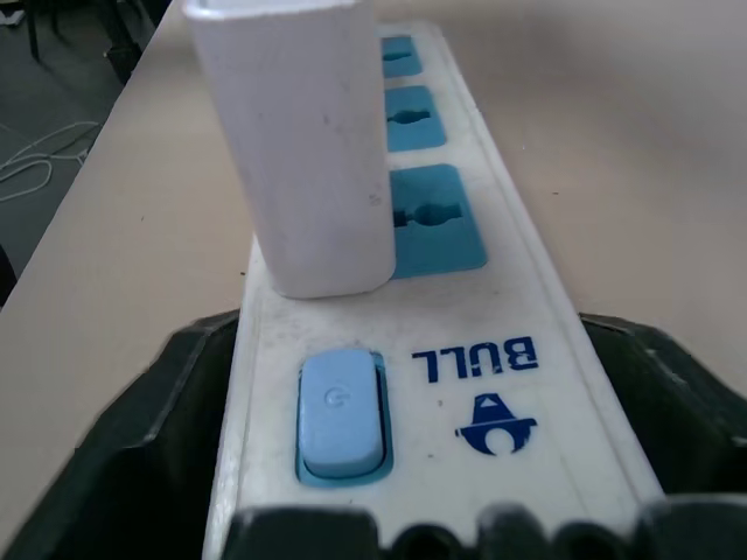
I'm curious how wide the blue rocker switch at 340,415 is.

1.1 cm.

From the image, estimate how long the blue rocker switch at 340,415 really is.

1.8 cm.

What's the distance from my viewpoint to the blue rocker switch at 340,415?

6.4 cm.

